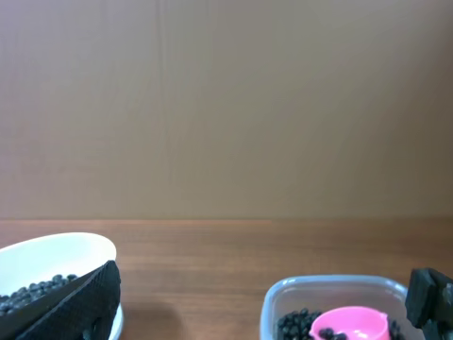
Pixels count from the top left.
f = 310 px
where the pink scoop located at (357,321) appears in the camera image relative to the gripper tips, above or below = below
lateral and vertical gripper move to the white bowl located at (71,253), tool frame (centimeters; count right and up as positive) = -26.1, -19.4
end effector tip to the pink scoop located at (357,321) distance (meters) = 0.282
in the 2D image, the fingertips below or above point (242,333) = above
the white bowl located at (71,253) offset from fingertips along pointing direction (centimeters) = 24.3
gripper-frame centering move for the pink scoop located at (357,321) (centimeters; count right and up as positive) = 9.4, -21.4
